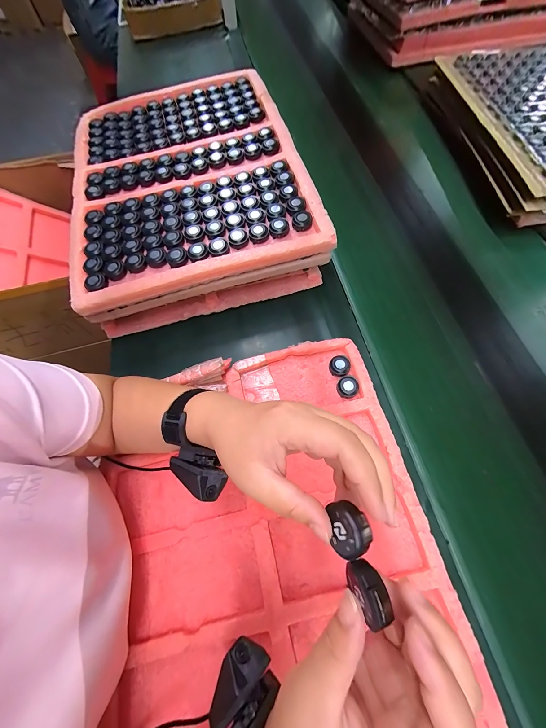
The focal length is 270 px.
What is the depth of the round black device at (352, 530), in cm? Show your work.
Edge pixels: (348, 501), (348, 561)
Real span ≈ 3.5 cm
Span in the image = 561 - 501 = 60 px
Distance = focal length × real span / span in the image = 270 × 3.5 / 60 = 15.8 cm
